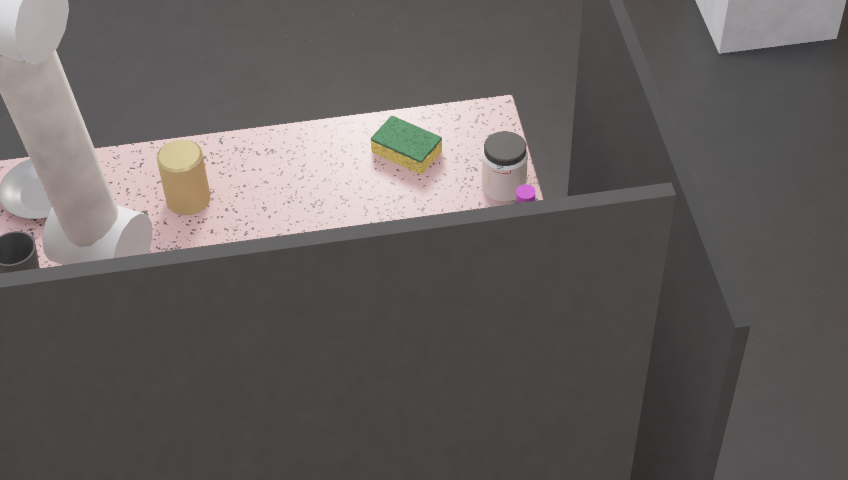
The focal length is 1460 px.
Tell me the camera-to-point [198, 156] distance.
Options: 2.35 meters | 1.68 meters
2.35 meters
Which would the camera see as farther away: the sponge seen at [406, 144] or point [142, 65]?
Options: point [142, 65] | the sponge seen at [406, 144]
point [142, 65]
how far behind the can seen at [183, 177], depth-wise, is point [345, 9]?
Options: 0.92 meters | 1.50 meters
1.50 meters
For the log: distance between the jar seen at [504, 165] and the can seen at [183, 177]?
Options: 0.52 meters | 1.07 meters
0.52 meters
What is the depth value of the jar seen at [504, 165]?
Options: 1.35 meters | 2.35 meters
2.35 meters
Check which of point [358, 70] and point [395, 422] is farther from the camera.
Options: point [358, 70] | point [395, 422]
point [358, 70]
